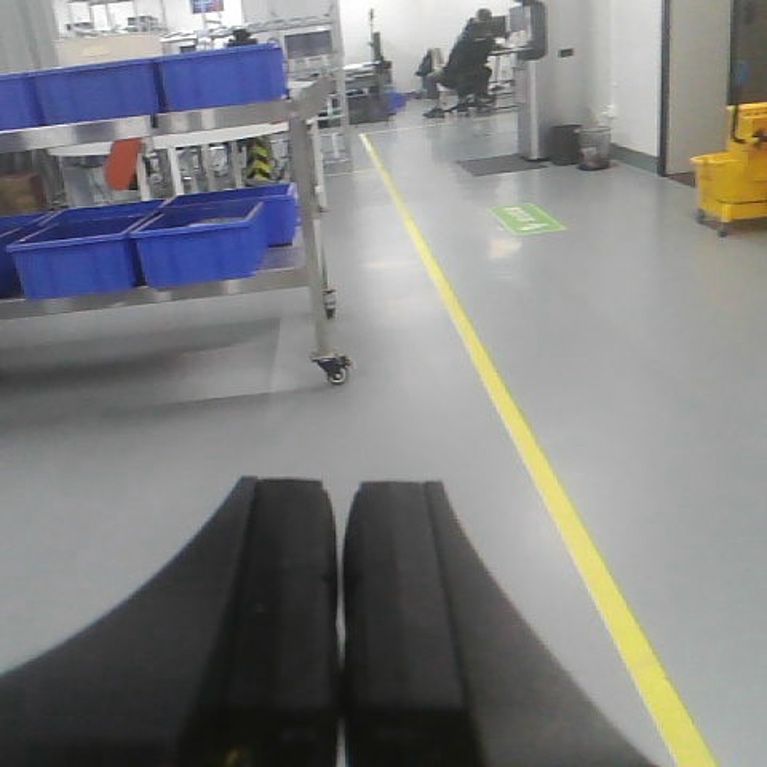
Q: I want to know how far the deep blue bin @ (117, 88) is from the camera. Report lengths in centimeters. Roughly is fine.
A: Roughly 213 cm from the viewpoint.
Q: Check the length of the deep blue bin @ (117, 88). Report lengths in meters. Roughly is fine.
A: Roughly 0.32 m at its longest.
